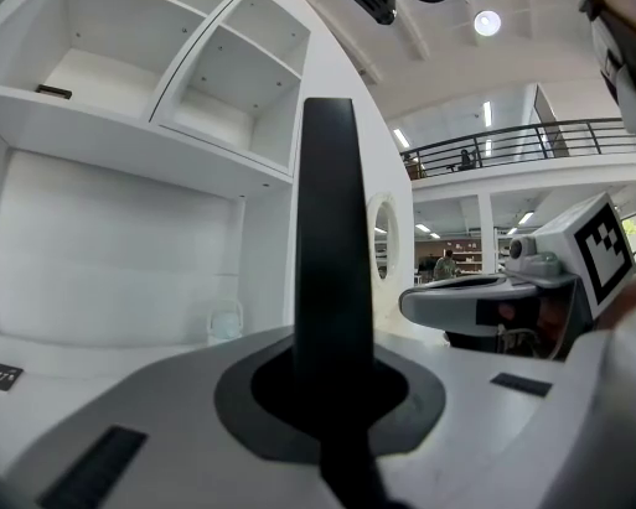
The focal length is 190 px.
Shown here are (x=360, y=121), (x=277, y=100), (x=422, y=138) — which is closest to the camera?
(x=277, y=100)

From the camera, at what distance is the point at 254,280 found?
47.0 cm

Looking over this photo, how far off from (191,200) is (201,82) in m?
0.35

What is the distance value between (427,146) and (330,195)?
4.46 meters

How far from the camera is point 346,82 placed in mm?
941

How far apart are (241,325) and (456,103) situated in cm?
546.5

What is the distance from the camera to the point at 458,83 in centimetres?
241.7

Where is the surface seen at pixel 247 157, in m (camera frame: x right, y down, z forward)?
(-0.129, -0.173, 0.298)

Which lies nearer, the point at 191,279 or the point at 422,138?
the point at 191,279

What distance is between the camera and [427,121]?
3664 mm

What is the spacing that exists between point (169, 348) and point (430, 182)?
161.62 inches

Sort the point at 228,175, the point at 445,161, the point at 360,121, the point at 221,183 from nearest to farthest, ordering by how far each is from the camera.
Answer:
1. the point at 228,175
2. the point at 221,183
3. the point at 360,121
4. the point at 445,161

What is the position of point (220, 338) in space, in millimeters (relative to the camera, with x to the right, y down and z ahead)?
(-217, 192, 378)

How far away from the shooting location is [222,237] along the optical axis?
51.5cm

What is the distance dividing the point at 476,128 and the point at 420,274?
5002mm

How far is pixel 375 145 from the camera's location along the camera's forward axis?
1.22 m

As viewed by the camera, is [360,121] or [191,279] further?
[360,121]

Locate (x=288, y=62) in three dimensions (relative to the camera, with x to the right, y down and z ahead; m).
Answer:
(-0.105, -0.653, 0.445)

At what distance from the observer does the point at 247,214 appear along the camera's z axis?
0.52 m

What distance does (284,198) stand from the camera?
396mm

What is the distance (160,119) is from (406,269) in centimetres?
177.8

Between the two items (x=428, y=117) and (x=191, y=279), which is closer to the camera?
(x=191, y=279)

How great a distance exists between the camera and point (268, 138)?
0.45 meters
